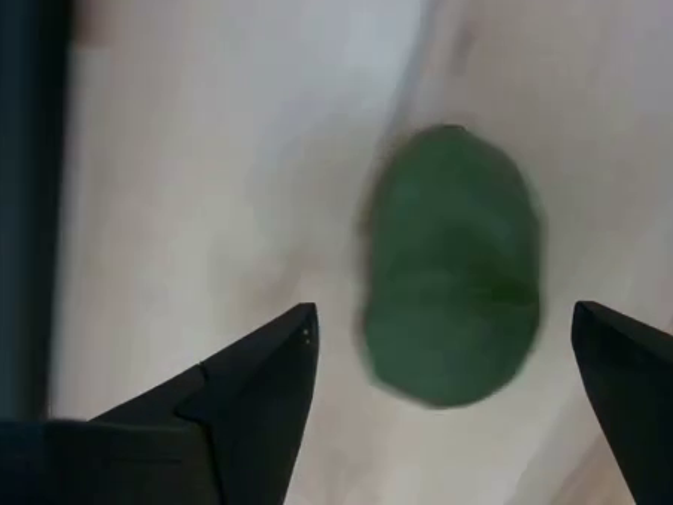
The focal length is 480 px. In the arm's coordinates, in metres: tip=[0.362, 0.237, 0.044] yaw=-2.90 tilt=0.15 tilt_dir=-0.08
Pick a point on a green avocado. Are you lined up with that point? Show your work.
Green avocado: pixel (453, 268)
Going straight down, the gripper lands at: (445, 325)
Offset right in the image ≈ 0.001 m
Offset up in the image ≈ 0.013 m
Image right, in the arm's axes = (cos(yaw), sin(yaw)) = (cos(-2.90), sin(-2.90)) = (-0.971, -0.239)
Image up, in the arm's axes = (-sin(yaw), cos(yaw)) = (0.239, -0.971)
Move = offset right × image right + offset up × image up = 0.001 × (-0.971, -0.239) + 0.013 × (0.239, -0.971) = (0.002, -0.013) m
Goal = tip + move = (0.362, 0.237) + (0.002, -0.013) = (0.364, 0.224) m
Length of the move = √(0.002² + (-0.013)²) = 0.013 m
Lined up (within 0.02 m)? 0.013 < 0.02, so yes
